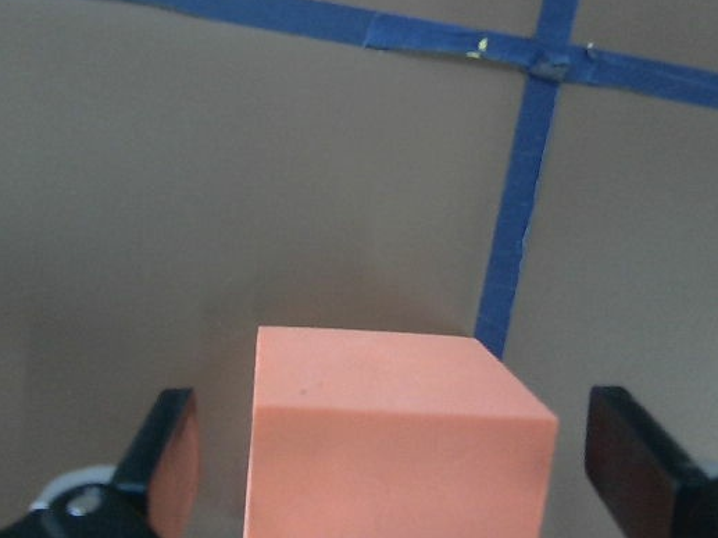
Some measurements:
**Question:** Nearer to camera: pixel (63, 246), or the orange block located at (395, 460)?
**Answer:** The orange block located at (395, 460)

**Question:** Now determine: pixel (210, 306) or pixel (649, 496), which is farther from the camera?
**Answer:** Pixel (210, 306)

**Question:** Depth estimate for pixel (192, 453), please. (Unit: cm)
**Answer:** Around 14 cm

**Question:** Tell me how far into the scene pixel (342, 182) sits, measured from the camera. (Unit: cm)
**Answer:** Around 18 cm

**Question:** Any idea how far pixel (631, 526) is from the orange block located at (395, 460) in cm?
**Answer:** Around 5 cm

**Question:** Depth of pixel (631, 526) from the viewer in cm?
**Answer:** Around 12 cm

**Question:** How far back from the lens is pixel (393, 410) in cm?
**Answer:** Around 13 cm

